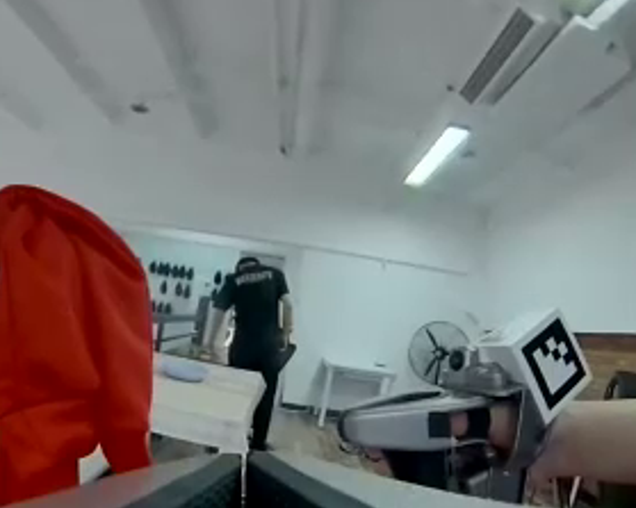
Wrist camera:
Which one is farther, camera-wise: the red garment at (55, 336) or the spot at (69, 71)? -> The spot at (69, 71).
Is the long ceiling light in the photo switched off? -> No, the long ceiling light is switched on.
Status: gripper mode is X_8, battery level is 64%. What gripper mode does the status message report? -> The status message reports that the gripper mode is X_8.
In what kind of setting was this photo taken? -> The photo was taken indoors, in a room with white walls and a white ceiling.
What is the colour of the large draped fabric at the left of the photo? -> The large draped fabric at the left is red.
